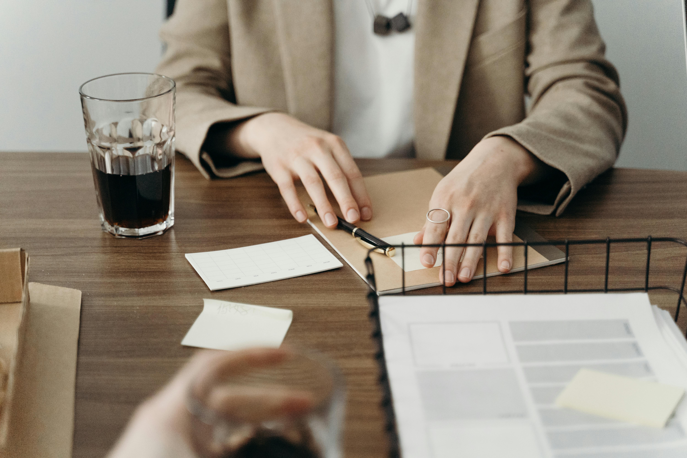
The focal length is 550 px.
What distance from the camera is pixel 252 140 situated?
2.72 feet

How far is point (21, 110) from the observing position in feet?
6.47

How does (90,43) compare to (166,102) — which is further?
(90,43)

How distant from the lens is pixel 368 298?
0.39 m

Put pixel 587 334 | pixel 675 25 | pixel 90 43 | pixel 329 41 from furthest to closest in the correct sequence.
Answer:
pixel 90 43 → pixel 675 25 → pixel 329 41 → pixel 587 334

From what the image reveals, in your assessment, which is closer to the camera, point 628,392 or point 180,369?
point 628,392

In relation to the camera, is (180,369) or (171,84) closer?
(180,369)

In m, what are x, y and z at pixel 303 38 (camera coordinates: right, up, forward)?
(-0.07, 0.35, 1.00)

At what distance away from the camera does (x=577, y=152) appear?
0.77 meters

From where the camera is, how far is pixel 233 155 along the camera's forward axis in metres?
0.88

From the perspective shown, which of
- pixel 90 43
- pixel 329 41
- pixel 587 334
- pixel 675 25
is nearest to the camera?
pixel 587 334

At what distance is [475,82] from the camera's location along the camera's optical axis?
41.1 inches

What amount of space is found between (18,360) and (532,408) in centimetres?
35

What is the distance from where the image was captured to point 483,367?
14.1 inches

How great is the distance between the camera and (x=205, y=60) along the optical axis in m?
1.03

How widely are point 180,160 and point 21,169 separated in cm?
23

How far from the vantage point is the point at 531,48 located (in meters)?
1.04

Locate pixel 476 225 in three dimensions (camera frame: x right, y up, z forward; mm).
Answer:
(150, 4, 623)

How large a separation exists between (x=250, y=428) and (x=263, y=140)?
0.64m

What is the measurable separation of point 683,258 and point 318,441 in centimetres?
52

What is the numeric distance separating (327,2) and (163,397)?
85 cm

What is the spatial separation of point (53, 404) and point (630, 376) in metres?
0.39

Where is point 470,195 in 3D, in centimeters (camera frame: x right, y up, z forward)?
(15, 4, 65)
